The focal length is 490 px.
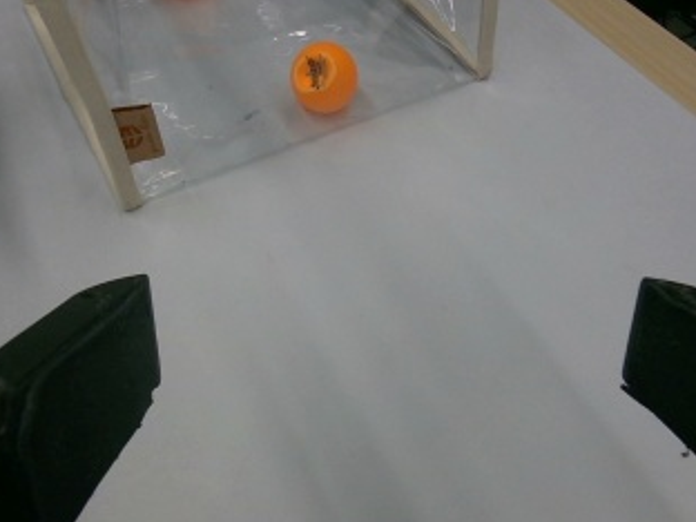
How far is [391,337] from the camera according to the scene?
22.9cm

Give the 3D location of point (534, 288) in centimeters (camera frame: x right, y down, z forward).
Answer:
(9.5, 1.4, 24.7)

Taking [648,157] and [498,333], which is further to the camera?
[648,157]

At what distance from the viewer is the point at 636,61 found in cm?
38.2

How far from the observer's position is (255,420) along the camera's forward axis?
0.675 ft

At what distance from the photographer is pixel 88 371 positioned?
0.065 m

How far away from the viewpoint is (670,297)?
0.078 m

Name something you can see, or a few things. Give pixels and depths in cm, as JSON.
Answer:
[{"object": "small brown label", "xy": [137, 132], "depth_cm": 22.8}, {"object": "bag", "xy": [213, 72], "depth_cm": 31.9}, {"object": "ball", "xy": [324, 74], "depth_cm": 27.4}]

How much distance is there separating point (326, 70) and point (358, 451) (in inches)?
7.92

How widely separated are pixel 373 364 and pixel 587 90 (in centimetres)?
24.9

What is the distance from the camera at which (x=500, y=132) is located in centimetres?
30.4

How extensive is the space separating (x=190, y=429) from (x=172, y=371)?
27 millimetres

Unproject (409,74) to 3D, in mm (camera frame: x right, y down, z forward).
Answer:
(41, -126, 328)

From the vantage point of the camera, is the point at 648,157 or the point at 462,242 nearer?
the point at 462,242

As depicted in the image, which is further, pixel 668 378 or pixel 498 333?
pixel 498 333

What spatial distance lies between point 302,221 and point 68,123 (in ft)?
0.517

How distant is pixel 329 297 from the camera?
23.8cm

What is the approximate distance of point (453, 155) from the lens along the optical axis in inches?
11.50
